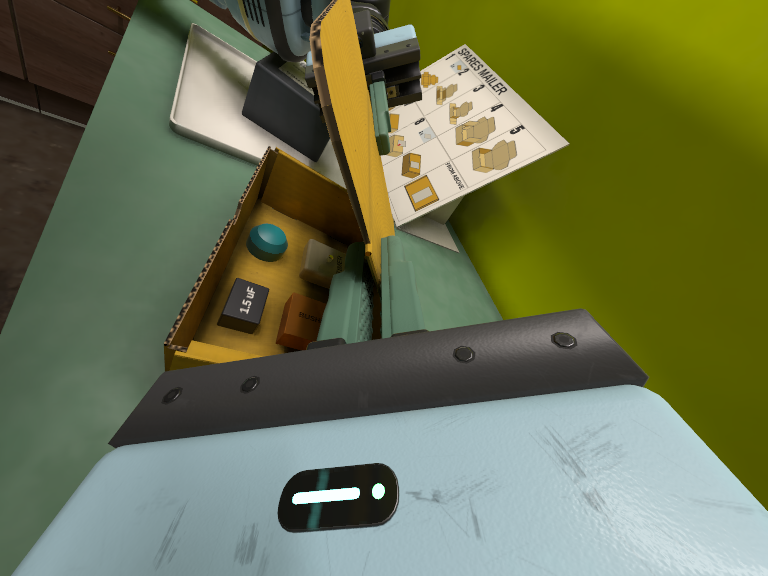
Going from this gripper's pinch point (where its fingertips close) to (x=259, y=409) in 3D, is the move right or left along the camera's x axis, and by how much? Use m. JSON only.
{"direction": "left", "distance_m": 0.023}

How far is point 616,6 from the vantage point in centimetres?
46.9

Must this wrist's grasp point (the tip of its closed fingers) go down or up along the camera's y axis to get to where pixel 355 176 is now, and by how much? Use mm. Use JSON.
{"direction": "up", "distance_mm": 19}

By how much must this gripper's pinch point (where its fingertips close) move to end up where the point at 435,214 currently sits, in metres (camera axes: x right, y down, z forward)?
(0.120, -0.147, 0.457)

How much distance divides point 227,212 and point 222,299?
0.110 m

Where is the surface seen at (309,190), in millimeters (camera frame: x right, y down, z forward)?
(-86, -112, 311)

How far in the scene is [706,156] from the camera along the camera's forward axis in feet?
1.221

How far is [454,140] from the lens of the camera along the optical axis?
1.717 ft

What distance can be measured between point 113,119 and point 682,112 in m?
0.718

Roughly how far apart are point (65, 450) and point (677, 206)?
26.30 inches

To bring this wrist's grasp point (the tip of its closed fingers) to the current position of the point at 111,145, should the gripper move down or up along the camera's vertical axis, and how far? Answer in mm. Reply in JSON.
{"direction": "up", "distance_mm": 113}

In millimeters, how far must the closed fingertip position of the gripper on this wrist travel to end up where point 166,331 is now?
167

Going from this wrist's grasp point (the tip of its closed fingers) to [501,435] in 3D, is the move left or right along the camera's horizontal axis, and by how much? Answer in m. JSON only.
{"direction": "right", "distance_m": 0.023}

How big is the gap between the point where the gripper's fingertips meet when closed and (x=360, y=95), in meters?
0.092

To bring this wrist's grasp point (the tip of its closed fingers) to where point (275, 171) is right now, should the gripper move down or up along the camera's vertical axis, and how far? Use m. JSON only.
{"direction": "up", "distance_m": 0.107}

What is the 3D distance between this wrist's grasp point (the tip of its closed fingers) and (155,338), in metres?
0.170

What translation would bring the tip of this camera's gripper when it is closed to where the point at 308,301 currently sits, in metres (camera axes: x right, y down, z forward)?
(-0.067, 0.031, 0.104)

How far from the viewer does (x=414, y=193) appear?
1.663 ft

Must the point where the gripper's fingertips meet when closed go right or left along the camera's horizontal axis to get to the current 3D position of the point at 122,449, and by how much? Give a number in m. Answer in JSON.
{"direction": "left", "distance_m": 0.051}

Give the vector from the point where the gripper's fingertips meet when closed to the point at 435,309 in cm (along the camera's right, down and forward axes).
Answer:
(8.5, 5.3, 27.5)
